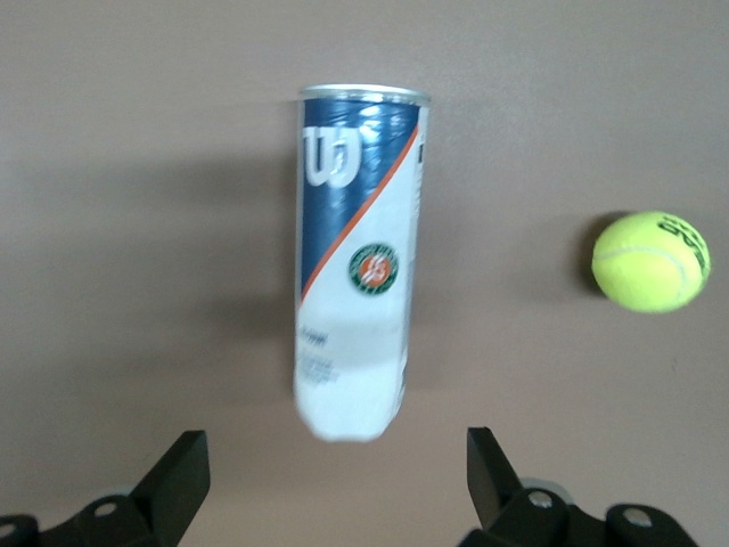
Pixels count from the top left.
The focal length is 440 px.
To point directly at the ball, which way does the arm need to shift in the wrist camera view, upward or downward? Up.
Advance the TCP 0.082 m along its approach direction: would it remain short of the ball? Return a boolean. True
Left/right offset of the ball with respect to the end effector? 0.189 m right.
